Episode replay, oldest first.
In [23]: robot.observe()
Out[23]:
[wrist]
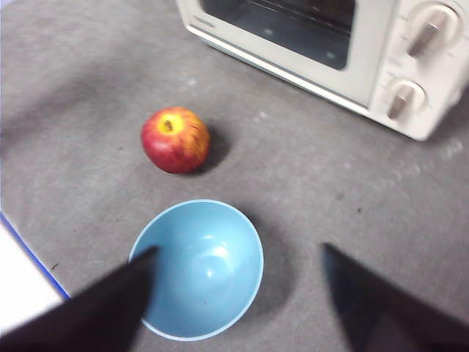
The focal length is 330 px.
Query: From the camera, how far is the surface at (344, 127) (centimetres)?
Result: 39 cm
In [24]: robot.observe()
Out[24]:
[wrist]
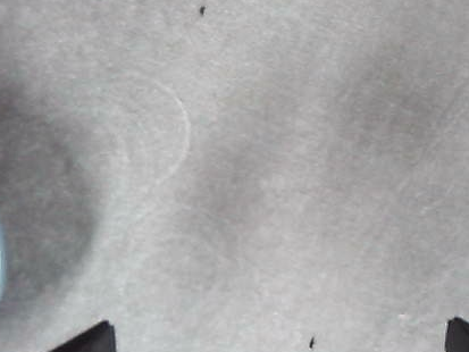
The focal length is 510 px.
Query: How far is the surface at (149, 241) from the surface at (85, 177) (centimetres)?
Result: 4 cm
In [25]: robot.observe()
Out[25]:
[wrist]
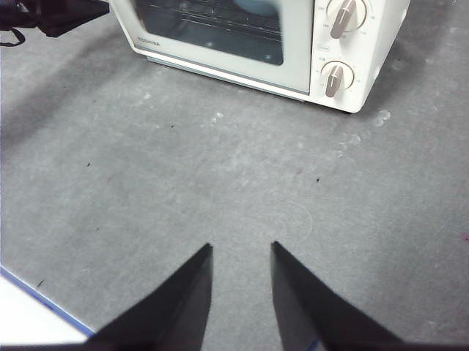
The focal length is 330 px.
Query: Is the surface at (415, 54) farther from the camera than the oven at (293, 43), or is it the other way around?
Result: The surface at (415, 54)
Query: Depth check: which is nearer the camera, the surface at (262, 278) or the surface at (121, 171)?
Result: The surface at (262, 278)
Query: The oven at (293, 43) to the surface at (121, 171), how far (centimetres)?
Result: 26 cm
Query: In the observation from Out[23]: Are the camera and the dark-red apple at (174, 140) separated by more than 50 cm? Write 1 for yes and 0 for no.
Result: 0
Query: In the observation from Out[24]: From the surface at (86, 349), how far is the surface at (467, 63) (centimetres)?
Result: 24 cm
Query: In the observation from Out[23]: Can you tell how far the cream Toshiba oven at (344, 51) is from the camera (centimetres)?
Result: 33 cm
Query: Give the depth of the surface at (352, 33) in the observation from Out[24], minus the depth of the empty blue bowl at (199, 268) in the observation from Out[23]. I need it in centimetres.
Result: -8 cm
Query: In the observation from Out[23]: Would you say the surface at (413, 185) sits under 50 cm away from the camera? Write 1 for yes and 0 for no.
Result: 1
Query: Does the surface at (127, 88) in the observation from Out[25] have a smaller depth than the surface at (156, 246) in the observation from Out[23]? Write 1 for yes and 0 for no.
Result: 0
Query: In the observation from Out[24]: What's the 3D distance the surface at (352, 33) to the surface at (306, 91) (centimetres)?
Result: 4 cm
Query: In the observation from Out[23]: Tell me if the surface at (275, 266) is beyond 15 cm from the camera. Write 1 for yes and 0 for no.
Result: 1
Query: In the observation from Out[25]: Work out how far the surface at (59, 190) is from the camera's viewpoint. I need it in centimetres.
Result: 43 cm
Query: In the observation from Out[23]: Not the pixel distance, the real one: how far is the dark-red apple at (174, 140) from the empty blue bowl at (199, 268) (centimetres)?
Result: 13 cm
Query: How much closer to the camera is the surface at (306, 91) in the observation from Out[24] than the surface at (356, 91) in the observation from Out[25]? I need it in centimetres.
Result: 12 cm
